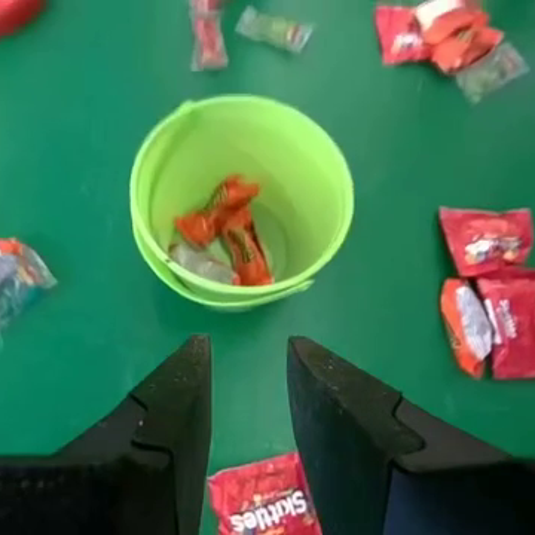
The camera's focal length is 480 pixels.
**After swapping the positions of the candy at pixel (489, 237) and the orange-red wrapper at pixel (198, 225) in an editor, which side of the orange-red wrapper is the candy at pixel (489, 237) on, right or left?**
left

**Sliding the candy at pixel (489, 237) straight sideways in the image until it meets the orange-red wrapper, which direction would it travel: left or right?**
left

